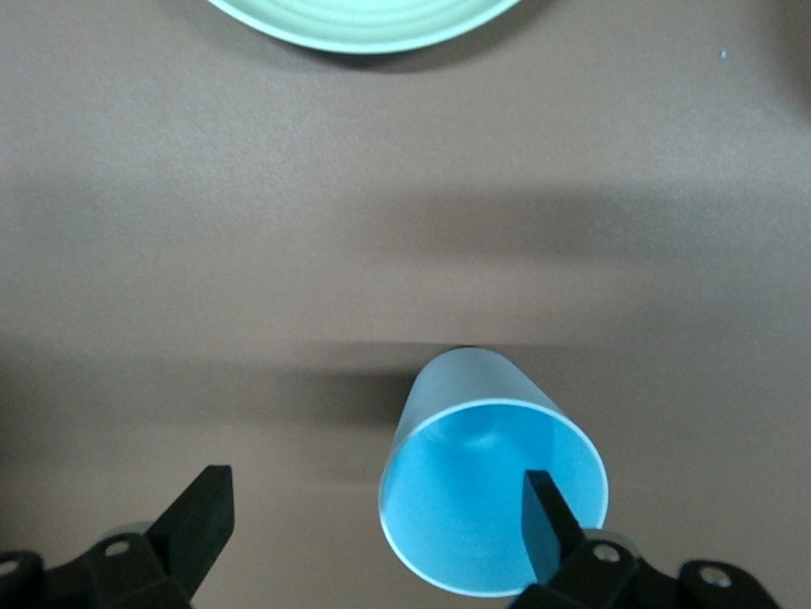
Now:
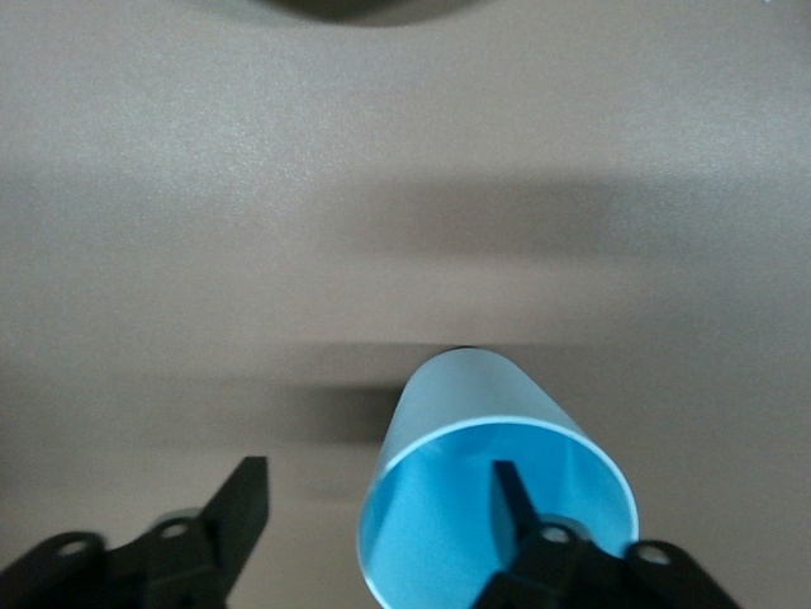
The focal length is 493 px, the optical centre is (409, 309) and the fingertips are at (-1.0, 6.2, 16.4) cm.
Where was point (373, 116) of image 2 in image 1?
[390, 147]
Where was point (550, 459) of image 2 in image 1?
[539, 441]
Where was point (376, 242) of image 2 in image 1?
[390, 255]
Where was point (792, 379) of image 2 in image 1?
[752, 377]
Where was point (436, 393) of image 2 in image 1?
[442, 383]
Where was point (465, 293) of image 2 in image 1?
[467, 299]
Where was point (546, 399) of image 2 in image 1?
[539, 392]
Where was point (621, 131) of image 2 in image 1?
[602, 162]
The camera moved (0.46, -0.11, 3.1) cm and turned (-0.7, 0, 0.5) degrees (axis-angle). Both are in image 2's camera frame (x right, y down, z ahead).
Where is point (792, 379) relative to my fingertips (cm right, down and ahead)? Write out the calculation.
In image 1: (752, 377)
Lens distortion: small
Without the rotation = (752, 377) rotated by (0.7, 0, -0.5) degrees = (752, 368)
Disparity in x = 752 - 792 = -40 px
Pixels from centre = 752 - 409 = 343 px
Depth = (focal length · move right - pixels from centre · move ahead) / disparity = (493 · 0.46 - 343 · 3.1) / (-40) = (226.78 - 1063.3) / (-40) = -836.52 / (-40) = 20.9 cm
Right of the camera ≈ 16.5 cm
Down from the camera ≈ 3.0 cm
Offset = (right, down, depth) - fingertips = (16.5, 3.0, 20.9) - (-1.0, 6.2, 16.4) = (17.5, -3.2, 4.5) cm
Between the fingers? no
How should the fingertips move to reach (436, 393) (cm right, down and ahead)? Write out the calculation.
In image 1: (442, 383)
Lens distortion: small
Without the rotation = (442, 383) rotated by (0.7, 0, -0.5) degrees = (443, 377)
Disparity in y = 377 - 393 = -16 px
Pixels from centre = 377 - 309 = 68 px
Depth = (focal length · move down - pixels from centre · move ahead) / disparity = (493 · (-0.11) - 68 · 3.1) / (-16) = (-54.23 - 210.8) / (-16) = -265.03 / (-16) = 16.6 cm
Right of the camera = (x - centre x) · depth / focal length = (436 - 409) · 16.6 / 493 = 0.9 cm
Down from the camera = (y - centre y) · depth / focal length = (393 - 309) · 16.6 / 493 = 2.8 cm
Offset = (right, down, depth) - fingertips = (0.9, 2.8, 16.6) - (-1.0, 6.2, 16.4) = (1.9, -3.4, 0.2) cm
Between the fingers? no
